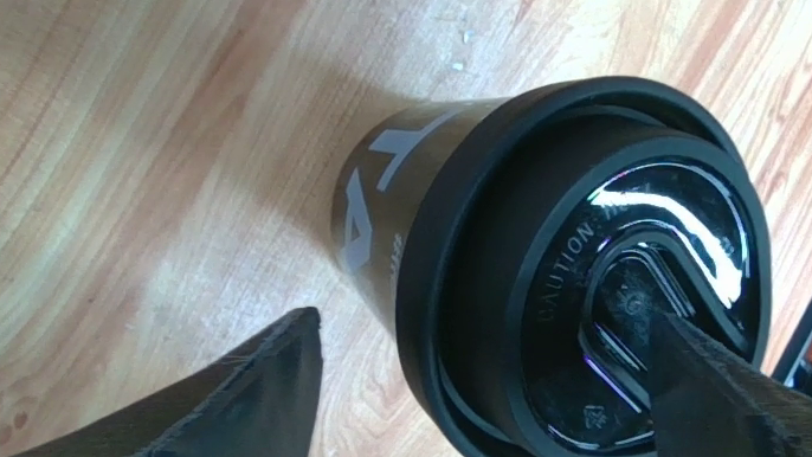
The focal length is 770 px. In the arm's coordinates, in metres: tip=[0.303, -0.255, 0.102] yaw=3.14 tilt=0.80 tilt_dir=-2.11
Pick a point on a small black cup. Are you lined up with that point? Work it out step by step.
Small black cup: at (553, 198)
Going straight down, the gripper lands at: (484, 334)
Offset right in the picture ≈ 0.006 m
Offset up in the picture ≈ 0.029 m
Picture right, in the arm's axes = (cos(yaw), sin(yaw)) = (cos(3.14), sin(3.14)) = (-1.000, 0.002)
Picture up, in the arm's axes = (-sin(yaw), cos(yaw)) = (-0.002, -1.000)
Move = offset right × picture right + offset up × picture up = 0.006 × (-1.000, 0.002) + 0.029 × (-0.002, -1.000) = (-0.006, -0.029) m
New position = tip + move = (0.303, -0.255) + (-0.006, -0.029) = (0.297, -0.284) m
Distance to move = √((-0.006)² + (-0.029)²) = 0.030 m
Lined up (within 0.02 m)? 0.030 ≥ 0.02, so no
